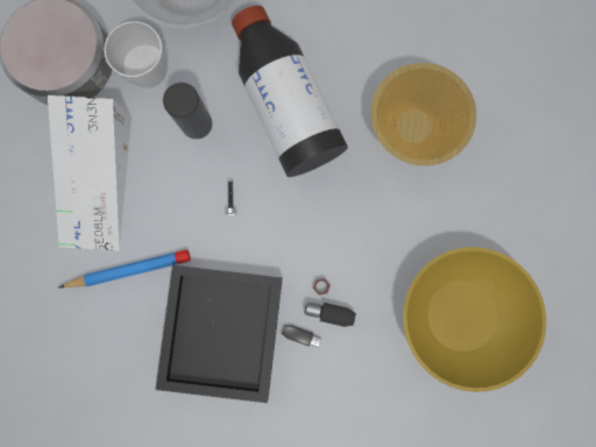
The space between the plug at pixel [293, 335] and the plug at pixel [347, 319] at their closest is 11 mm.
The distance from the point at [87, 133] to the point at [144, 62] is 83 mm.
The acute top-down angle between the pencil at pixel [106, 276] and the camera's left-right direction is 14°.
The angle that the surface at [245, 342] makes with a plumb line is 90°.
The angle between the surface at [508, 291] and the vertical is 42°.
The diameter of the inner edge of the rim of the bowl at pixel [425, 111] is 74 mm.
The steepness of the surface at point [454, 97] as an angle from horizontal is 58°.
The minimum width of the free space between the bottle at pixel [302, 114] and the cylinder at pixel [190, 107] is 35 mm.
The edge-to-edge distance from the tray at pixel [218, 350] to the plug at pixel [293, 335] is 4 mm.
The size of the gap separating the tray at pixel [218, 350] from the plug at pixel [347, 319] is 21 mm.
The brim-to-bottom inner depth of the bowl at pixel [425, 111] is 35 mm.
